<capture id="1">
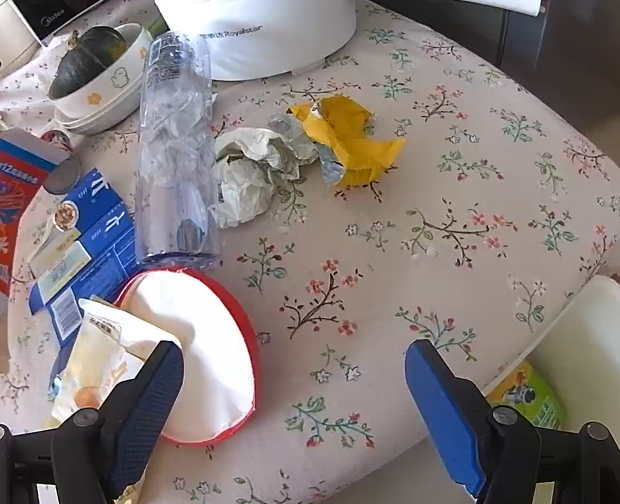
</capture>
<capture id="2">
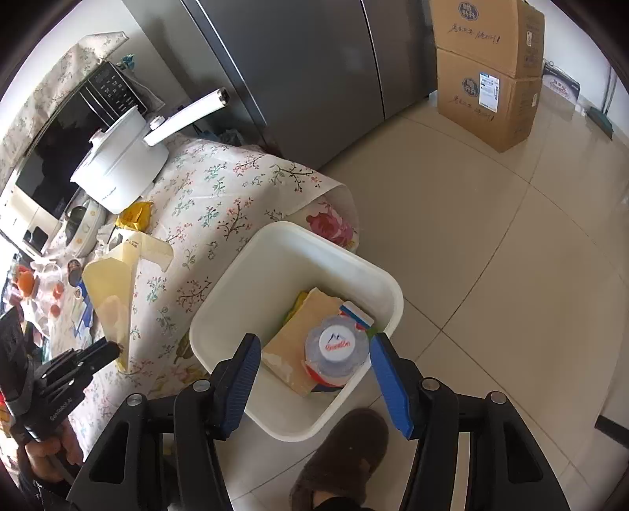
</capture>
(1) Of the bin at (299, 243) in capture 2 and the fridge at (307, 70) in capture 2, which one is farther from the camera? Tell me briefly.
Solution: The farther one is the fridge.
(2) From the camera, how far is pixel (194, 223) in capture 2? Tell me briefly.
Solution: 31.4 centimetres, roughly.
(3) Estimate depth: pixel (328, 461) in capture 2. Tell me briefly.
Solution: 34.2 centimetres or so.
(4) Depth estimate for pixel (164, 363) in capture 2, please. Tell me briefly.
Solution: Estimated at 29.9 centimetres.
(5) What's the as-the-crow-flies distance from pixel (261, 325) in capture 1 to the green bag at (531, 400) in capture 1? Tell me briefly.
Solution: roughly 37.2 centimetres
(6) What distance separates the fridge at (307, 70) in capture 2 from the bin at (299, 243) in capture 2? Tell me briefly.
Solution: It comes to 44.1 centimetres.
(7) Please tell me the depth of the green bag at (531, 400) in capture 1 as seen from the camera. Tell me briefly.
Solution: Maybe 36.0 centimetres.
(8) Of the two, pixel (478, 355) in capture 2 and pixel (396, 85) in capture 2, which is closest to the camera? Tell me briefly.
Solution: That's pixel (478, 355) in capture 2.
